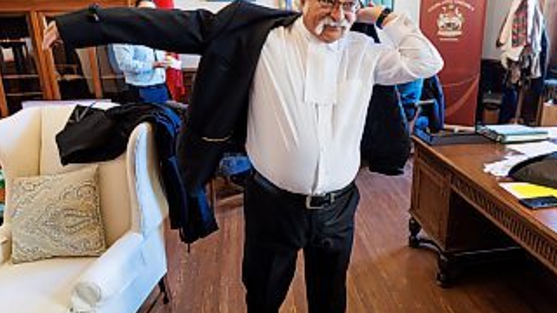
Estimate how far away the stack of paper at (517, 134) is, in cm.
206.2
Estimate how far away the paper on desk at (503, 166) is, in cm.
173.6
